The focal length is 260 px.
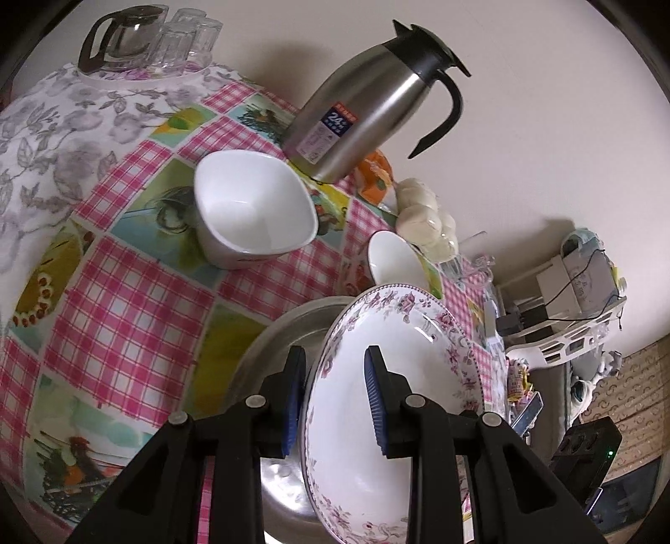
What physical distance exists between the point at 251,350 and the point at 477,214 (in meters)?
0.662

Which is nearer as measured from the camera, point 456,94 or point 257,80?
point 456,94

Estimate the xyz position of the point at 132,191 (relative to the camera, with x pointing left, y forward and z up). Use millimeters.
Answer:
(192, 176, 92)

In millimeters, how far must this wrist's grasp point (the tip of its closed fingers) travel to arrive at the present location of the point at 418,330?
82

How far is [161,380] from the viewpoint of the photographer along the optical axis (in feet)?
0.493

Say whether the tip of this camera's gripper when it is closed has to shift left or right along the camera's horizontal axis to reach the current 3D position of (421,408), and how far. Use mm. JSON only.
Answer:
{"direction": "right", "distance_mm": 29}

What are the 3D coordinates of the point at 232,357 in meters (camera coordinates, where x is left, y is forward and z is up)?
(0.084, 0.195, -0.057)

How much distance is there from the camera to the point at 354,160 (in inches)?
13.15

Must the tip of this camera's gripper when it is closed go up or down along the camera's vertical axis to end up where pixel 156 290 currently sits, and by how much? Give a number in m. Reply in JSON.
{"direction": "up", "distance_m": 0.033}

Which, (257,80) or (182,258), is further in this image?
(257,80)

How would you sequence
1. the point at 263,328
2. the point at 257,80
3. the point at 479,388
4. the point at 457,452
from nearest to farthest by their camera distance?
the point at 457,452, the point at 479,388, the point at 263,328, the point at 257,80

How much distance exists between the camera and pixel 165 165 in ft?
0.674

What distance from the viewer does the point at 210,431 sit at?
67 mm

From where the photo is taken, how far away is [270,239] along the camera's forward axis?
0.258 m

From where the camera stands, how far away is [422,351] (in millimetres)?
185

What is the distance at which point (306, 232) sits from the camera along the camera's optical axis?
0.222m

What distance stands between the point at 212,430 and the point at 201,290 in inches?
6.12

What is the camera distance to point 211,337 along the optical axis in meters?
0.189

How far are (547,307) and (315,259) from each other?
781 mm

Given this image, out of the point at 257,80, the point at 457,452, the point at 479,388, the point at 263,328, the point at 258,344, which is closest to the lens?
the point at 457,452

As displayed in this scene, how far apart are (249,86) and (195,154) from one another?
235mm

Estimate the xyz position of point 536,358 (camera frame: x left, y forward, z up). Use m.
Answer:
(-0.741, 0.699, -0.259)

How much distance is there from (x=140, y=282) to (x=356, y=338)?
173mm

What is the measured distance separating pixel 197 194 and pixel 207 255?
0.185ft

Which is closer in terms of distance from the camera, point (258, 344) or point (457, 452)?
point (457, 452)

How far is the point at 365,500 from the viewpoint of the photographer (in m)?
0.120

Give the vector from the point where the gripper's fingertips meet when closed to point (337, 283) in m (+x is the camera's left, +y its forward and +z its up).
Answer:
(-0.005, 0.172, 0.040)
